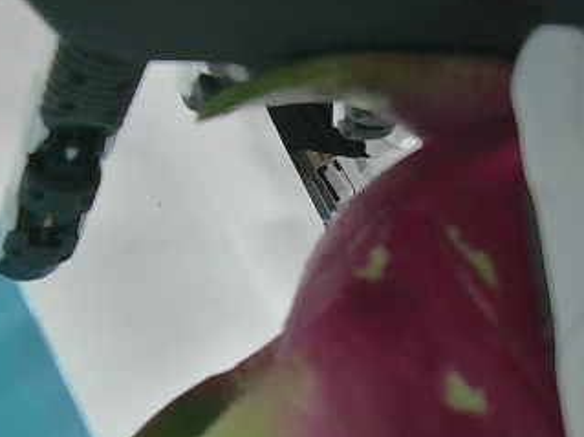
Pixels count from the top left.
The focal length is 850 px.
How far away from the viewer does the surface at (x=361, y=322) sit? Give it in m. 0.100 m, roughly.
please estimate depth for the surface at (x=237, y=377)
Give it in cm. About 13.8 cm.
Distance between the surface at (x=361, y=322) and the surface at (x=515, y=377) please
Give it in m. About 0.019 m apart.
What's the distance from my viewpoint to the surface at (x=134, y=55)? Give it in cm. 10.1 cm from the camera.
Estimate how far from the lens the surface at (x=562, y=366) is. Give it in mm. I'd say 79 mm.
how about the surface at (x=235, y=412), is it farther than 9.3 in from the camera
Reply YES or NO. NO
